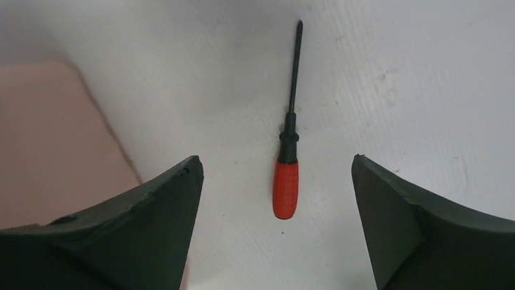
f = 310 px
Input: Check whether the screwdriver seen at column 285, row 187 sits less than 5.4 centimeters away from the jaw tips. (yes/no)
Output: No
